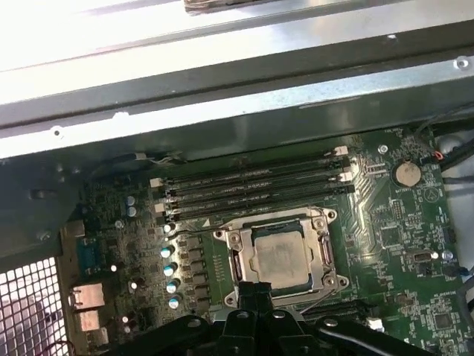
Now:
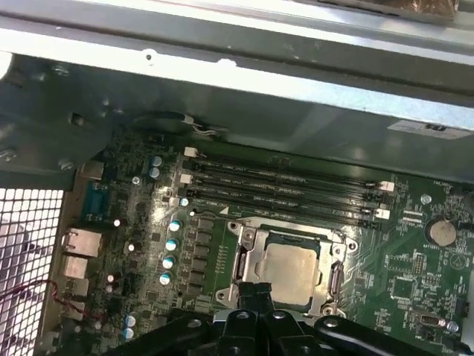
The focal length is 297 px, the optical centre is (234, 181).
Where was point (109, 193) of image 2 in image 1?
[98, 243]
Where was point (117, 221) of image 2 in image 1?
[113, 266]
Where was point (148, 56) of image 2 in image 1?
[56, 132]
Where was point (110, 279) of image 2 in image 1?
[125, 320]
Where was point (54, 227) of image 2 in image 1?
[57, 292]
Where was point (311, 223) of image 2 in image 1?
[287, 207]
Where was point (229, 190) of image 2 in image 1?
[204, 203]
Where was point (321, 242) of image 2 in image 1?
[302, 221]
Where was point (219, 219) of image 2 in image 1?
[204, 232]
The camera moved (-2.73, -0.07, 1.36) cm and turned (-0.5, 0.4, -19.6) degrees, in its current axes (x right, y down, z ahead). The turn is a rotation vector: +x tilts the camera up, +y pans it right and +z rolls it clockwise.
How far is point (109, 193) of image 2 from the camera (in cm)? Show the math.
In image 1: (98, 243)
Lens distortion: small
Corrected for the turn = (98, 243) rotated by (0.5, -0.4, 19.6) degrees = (83, 191)
Shift in x = 83 - 109 = -26 px
Pixels from centre = 83 - 234 = -151 px
Depth = (focal length × move right - pixels from centre × move ahead) / shift = (297 × (-2.73) - (-151) × 1.36) / (-26) = (-810.81 - (-205.36)) / (-26) = -605.45 / (-26) = 23.3 cm
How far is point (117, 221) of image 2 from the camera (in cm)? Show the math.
In image 1: (113, 266)
Lens distortion: small
Corrected for the turn = (113, 266) rotated by (0.5, -0.4, 19.6) degrees = (90, 218)
Shift in x = 90 - 117 = -27 px
Pixels from centre = 90 - 234 = -144 px
Depth = (focal length × move right - pixels from centre × move ahead) / shift = (297 × (-2.73) - (-144) × 1.36) / (-27) = (-810.81 - (-195.84)) / (-27) = -614.97 / (-27) = 22.8 cm
